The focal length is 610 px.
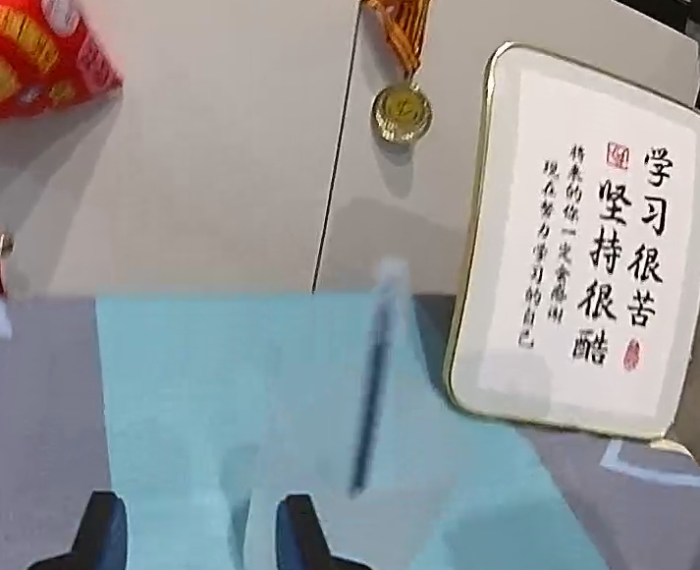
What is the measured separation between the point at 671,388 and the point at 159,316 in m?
0.373

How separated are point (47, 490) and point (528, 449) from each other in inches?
11.12

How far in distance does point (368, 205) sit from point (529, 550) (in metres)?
0.458

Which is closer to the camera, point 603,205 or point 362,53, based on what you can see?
point 603,205

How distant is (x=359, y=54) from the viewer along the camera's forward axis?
1.931 feet

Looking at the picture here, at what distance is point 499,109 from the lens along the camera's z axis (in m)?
0.365

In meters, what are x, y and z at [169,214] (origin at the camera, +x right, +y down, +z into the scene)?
(-0.186, -0.076, 0.608)

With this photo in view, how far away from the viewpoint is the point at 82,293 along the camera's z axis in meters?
0.617

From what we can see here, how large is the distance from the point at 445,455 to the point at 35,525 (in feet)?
0.749

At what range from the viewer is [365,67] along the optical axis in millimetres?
597

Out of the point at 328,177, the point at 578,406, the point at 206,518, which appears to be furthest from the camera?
the point at 328,177

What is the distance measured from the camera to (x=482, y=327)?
0.373 meters

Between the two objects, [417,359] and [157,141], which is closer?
[417,359]

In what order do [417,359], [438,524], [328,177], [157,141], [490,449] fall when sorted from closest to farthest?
[438,524] < [490,449] < [417,359] < [157,141] < [328,177]

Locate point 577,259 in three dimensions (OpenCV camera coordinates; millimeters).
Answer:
(151, -19, 378)

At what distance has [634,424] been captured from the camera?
392mm

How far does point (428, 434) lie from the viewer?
35.6cm

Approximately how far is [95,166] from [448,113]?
0.381 m

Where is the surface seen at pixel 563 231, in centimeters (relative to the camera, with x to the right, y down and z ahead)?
(14.0, -3.7, 37.5)

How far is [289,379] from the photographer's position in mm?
372

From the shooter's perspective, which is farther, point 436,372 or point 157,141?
point 157,141

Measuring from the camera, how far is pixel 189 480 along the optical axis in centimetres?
28.2

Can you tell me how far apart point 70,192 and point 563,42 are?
0.582 metres
